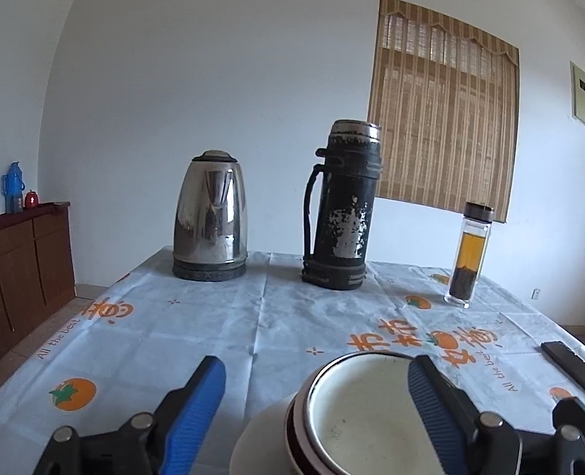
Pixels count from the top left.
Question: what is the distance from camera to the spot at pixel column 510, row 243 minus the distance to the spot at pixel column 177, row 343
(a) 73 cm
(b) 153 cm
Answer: (b)

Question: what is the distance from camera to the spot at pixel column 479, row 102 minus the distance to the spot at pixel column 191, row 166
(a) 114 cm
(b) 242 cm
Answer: (a)

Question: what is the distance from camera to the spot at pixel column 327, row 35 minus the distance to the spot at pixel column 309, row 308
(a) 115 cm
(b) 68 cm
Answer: (a)

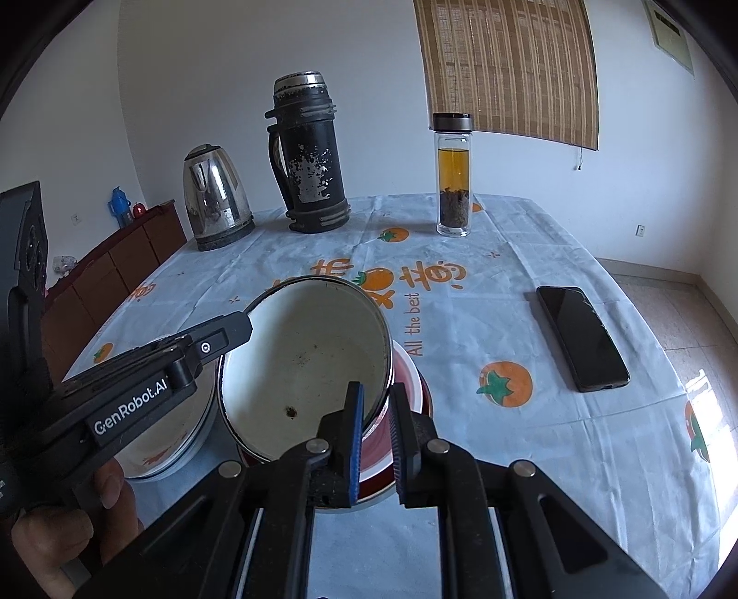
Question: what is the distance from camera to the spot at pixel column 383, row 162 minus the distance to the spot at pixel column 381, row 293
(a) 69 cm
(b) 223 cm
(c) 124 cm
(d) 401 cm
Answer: (c)

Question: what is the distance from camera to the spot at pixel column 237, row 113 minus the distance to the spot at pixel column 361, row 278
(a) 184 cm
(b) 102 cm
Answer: (b)

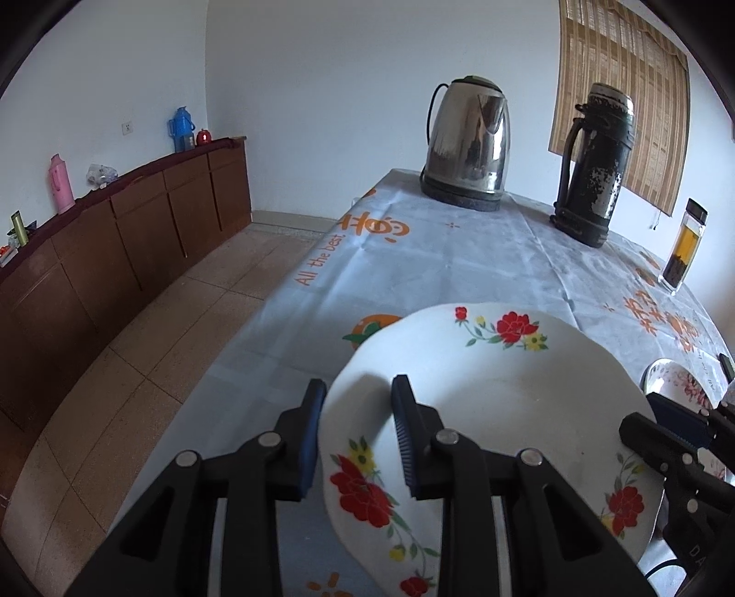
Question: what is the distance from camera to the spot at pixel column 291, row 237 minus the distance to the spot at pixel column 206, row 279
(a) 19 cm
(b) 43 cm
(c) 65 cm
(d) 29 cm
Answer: (b)

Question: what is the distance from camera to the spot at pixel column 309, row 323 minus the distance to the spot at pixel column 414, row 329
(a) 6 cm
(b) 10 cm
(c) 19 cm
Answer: (a)

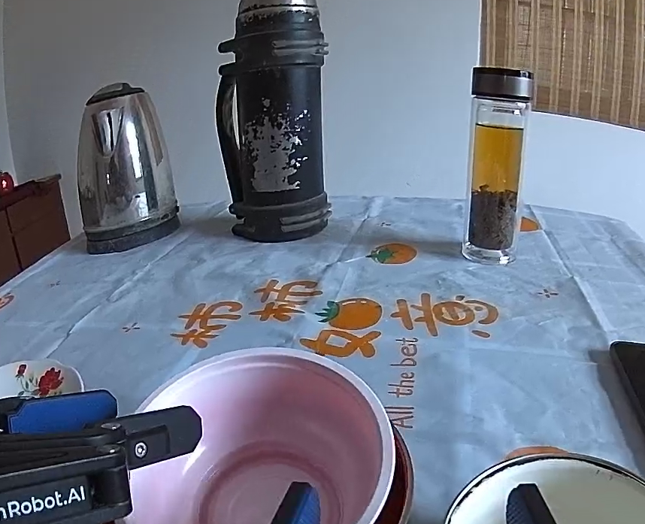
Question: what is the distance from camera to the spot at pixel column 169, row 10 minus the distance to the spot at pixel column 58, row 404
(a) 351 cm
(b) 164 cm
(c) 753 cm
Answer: (b)

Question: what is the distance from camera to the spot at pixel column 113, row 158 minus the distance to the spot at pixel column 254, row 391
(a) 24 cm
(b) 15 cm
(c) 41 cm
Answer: (c)

